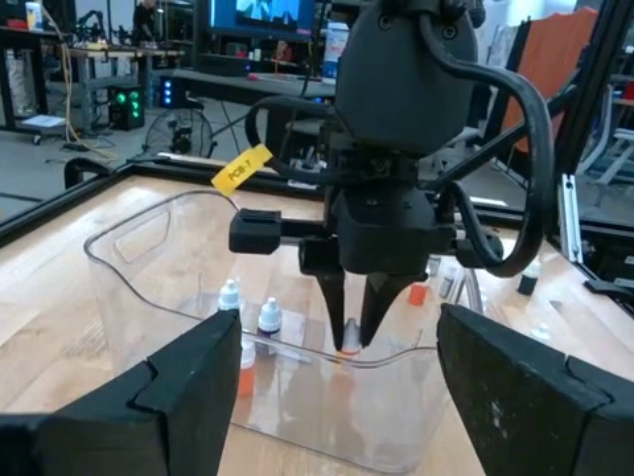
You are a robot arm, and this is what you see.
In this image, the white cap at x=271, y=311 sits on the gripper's left.
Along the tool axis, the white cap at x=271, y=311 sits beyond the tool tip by 219 mm.
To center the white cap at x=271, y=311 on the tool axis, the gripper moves 32 mm left and 120 mm down.
